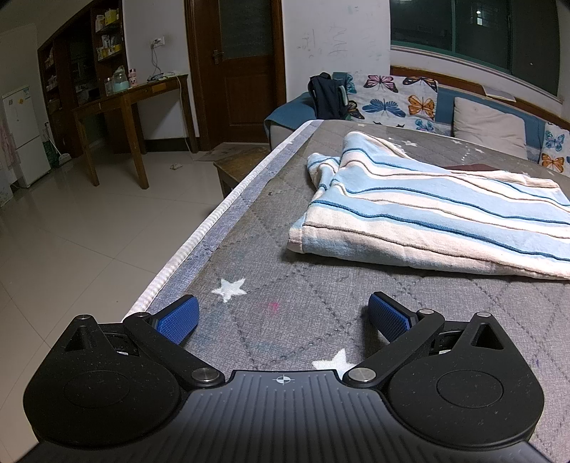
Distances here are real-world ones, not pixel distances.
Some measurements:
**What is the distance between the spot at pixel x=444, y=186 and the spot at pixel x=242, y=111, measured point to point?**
Straight line: 7.5 ft.

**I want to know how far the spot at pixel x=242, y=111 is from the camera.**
It's about 7.1 ft away.

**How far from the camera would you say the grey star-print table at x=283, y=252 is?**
The camera is 0.7 ft from the grey star-print table at x=283, y=252.

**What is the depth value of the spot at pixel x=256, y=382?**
Roughly 0.2 ft.

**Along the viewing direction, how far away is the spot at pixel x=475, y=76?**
About 4.5 ft.

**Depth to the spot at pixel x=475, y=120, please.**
4.2 ft from the camera.

